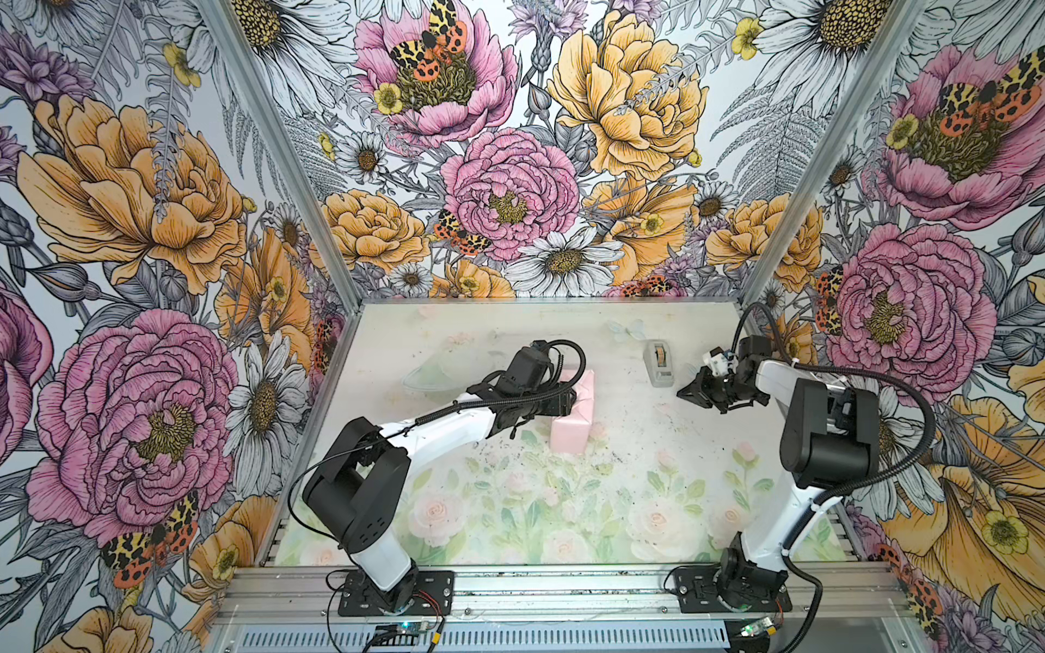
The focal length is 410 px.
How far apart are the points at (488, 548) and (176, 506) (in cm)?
51.9
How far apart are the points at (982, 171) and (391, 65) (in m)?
1.03
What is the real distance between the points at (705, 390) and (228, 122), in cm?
108.0
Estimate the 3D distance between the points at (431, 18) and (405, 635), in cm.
112.2
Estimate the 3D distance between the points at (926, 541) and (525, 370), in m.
0.75
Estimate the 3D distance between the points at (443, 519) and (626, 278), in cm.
81.9
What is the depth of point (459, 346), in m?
1.15
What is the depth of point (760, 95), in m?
0.86
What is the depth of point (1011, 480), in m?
0.59
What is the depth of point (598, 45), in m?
0.80
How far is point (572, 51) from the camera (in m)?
0.81
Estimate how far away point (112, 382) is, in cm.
55.7
